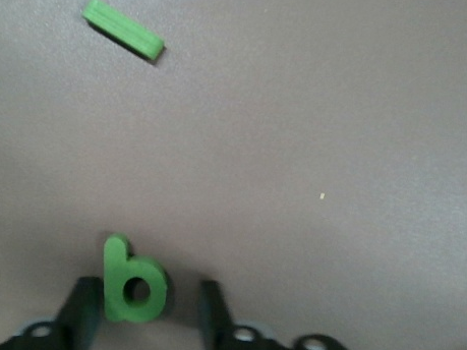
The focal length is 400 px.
- Give me the longest visible dimension of the thin green bar at (99, 14). Use a full sentence.
- End to end, the thin green bar at (99, 14) spans about 1.3 inches.
